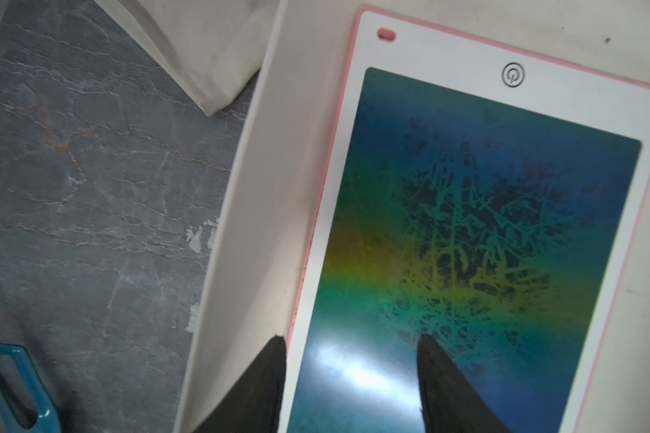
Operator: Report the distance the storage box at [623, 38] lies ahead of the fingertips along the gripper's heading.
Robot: ~102 mm
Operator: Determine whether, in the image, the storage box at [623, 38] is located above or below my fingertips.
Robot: above
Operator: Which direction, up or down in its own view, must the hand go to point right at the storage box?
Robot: up
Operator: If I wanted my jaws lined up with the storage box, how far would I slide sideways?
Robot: 157 mm right
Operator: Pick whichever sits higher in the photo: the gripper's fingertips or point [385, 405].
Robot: the gripper's fingertips
